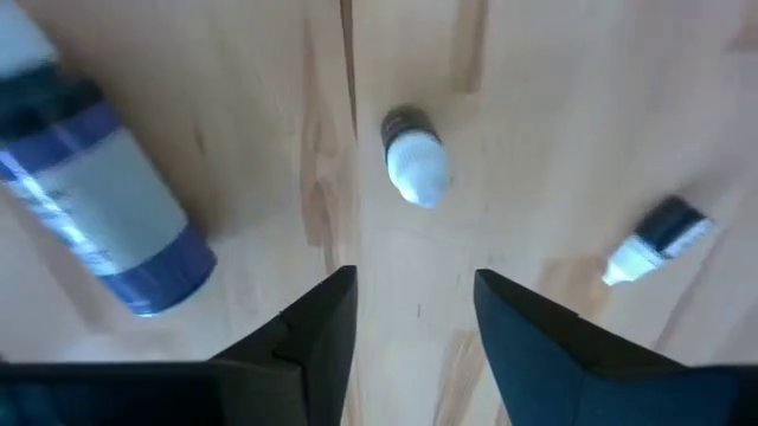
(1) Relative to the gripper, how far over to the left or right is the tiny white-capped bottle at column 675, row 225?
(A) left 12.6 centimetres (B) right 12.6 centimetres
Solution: B
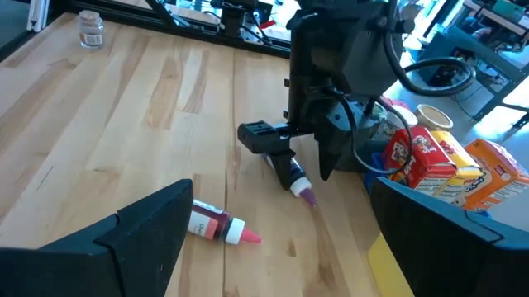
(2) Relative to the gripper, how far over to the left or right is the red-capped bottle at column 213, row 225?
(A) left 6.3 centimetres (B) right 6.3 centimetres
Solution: A
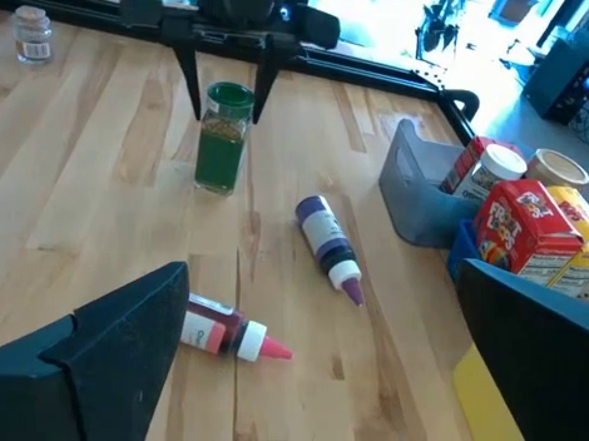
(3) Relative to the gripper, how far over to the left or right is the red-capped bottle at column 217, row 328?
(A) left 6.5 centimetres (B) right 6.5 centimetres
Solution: A
